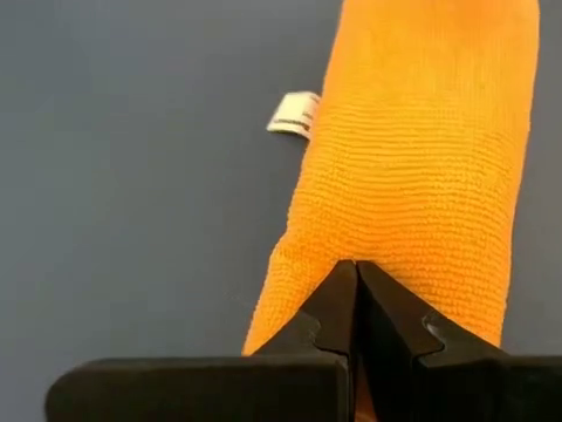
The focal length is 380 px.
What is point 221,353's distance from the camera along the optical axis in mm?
118

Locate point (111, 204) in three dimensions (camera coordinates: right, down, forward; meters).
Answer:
(-0.061, -0.002, 0.143)

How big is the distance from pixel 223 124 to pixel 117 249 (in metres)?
0.063

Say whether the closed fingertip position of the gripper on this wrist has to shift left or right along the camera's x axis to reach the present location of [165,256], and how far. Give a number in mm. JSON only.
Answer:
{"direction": "left", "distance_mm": 60}

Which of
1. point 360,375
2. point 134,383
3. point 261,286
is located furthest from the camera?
point 261,286

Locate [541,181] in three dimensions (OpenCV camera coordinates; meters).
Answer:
(0.104, -0.012, 0.141)

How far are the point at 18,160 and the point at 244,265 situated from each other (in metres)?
0.097

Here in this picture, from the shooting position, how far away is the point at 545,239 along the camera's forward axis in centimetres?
13.0

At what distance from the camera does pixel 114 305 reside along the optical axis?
12.6 cm

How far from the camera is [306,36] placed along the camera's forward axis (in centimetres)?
18.2

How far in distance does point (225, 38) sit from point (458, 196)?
0.441 ft

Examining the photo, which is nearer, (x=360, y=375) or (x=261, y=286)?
(x=360, y=375)

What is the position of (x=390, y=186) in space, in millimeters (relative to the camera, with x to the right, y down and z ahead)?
(31, -7, 105)

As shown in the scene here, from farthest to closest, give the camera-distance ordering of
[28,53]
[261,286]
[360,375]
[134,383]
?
1. [28,53]
2. [261,286]
3. [360,375]
4. [134,383]

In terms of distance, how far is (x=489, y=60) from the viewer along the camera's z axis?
4.58 inches

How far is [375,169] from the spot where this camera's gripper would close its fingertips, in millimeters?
33

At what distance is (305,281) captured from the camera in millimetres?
104

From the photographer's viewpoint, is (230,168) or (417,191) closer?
(417,191)

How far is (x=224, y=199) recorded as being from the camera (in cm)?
14.3

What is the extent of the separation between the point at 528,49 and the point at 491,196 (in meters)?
0.058

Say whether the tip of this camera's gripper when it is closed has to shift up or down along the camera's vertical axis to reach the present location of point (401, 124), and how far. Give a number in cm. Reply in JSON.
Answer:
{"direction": "up", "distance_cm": 4.6}

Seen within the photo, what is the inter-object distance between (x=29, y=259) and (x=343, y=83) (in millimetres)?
120

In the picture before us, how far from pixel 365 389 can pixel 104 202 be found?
0.110 meters

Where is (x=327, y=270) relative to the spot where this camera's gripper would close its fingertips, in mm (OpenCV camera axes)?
(-8, -4, -4)

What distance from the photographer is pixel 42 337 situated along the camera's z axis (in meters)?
0.123

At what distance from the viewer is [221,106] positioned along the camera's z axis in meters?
0.163
